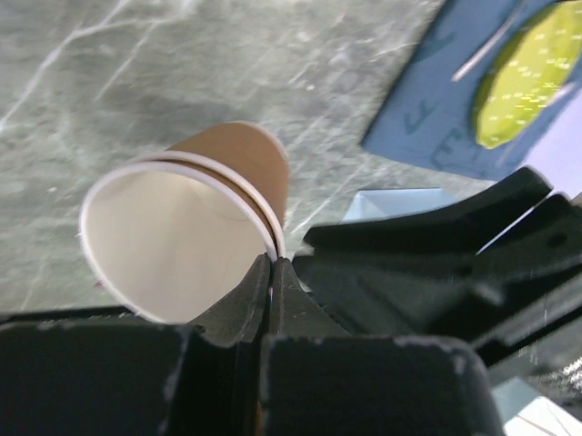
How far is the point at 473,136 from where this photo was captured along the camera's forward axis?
51.4 centimetres

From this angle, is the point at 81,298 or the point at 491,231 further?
the point at 81,298

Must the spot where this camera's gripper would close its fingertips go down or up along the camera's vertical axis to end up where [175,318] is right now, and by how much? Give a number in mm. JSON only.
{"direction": "down", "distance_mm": 30}

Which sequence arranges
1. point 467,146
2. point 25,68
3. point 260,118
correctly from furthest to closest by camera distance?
1. point 467,146
2. point 260,118
3. point 25,68

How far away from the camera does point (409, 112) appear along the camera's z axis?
382 millimetres

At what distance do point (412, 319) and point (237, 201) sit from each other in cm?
9.9

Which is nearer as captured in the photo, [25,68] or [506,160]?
[25,68]

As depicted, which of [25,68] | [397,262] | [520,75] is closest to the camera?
[397,262]

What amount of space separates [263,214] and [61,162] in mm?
167

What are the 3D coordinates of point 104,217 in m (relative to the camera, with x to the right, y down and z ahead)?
(-0.081, -0.001, 0.154)

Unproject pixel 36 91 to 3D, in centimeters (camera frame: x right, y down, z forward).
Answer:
(-14.2, -7.2, 19.7)

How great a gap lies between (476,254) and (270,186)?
92 mm

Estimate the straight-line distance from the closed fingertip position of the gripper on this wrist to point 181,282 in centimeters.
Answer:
6.3

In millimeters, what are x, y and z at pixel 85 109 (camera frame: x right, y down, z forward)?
(-126, -68, 216)

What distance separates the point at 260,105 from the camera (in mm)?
286

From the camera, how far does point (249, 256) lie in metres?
0.187

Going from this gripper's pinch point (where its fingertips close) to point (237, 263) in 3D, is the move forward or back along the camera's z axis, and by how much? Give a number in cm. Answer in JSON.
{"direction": "forward", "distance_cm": 4.0}

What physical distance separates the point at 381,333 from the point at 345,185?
0.267 metres

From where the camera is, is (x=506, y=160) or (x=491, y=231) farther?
(x=506, y=160)

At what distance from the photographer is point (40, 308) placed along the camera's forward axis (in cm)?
29.0

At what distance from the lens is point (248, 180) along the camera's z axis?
0.143m

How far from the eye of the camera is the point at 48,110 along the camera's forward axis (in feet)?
0.676

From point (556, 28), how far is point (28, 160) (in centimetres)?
58.5

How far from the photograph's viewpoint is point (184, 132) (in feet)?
0.863

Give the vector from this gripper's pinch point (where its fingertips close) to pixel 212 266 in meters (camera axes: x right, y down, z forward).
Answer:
(-0.036, 0.007, 0.044)

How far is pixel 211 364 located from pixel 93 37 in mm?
218

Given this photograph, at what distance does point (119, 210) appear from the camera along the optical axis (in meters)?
0.162
